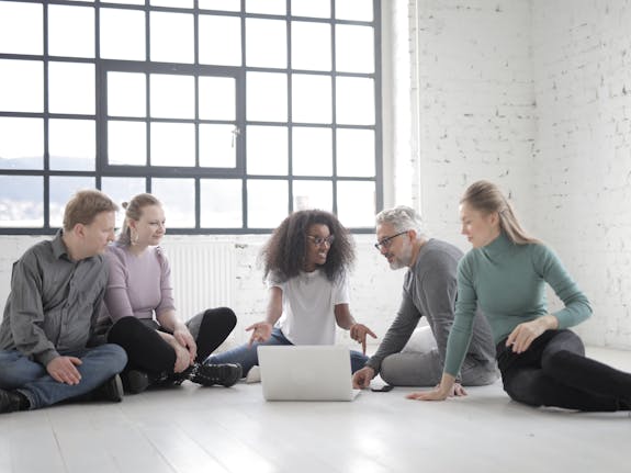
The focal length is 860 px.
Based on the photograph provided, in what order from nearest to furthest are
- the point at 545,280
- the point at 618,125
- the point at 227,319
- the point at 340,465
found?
the point at 340,465
the point at 545,280
the point at 227,319
the point at 618,125

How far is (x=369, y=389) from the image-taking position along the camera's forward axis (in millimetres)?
4035

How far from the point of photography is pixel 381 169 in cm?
717

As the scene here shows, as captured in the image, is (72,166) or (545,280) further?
(72,166)

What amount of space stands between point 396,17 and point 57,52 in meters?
2.70

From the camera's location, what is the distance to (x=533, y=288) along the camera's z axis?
342cm

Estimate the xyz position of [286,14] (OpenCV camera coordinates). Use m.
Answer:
(-0.23, -1.78, 6.95)

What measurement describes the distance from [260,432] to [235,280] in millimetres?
3642

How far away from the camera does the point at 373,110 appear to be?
718 cm

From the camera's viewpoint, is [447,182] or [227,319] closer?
[227,319]

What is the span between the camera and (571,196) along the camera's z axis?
6745 millimetres

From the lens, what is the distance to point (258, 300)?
661 centimetres

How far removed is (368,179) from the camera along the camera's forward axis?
23.5 feet

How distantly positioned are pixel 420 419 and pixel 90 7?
15.0 ft

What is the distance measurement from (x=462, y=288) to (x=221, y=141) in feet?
11.7

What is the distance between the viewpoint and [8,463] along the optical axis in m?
2.50

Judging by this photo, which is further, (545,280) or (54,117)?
(54,117)

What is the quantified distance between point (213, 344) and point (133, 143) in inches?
105

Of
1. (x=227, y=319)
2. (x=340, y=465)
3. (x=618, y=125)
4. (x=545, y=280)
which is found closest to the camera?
(x=340, y=465)

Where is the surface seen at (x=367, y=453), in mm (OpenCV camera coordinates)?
(152, 639, 2537)

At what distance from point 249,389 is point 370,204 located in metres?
3.32

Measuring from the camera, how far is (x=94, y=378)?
364 centimetres

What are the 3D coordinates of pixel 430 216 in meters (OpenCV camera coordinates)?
(0.92, -0.16, 6.88)
